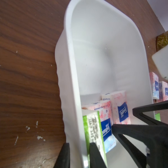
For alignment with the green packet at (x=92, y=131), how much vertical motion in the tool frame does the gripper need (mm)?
Up: 6 millimetres.
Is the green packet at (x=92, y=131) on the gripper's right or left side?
Right.
